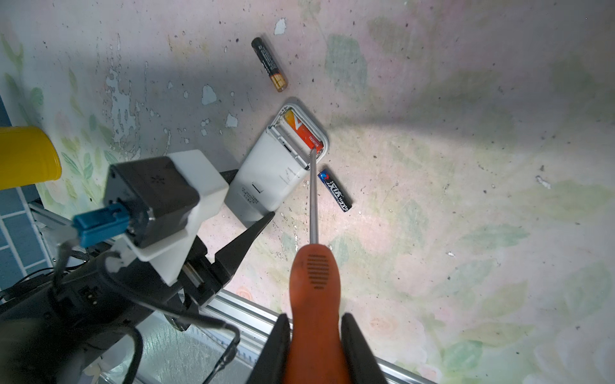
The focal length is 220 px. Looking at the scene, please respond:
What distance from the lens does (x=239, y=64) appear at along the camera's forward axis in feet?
0.68

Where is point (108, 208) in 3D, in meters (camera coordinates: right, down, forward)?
(-0.092, 0.003, 0.097)

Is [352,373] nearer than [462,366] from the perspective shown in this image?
Yes

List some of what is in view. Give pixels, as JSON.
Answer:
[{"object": "orange-handled screwdriver", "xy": [313, 273]}]

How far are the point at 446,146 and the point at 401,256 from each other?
0.328 feet

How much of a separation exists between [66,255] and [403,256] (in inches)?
8.82

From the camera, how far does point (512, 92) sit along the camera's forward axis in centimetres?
14.4

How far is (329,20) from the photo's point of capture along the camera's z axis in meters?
0.17

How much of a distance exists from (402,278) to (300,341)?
0.17 m

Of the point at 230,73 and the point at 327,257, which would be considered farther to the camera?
the point at 230,73

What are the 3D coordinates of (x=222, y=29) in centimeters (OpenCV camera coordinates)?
(-8.5, -15.0, 20.2)

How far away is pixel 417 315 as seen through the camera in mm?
221

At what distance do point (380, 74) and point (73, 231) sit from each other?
0.650ft

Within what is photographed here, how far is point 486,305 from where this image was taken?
19.3cm

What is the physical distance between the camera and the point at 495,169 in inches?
6.32

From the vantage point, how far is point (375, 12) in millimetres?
157

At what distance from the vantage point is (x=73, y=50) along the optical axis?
0.923 ft

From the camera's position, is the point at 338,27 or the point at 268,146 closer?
the point at 338,27
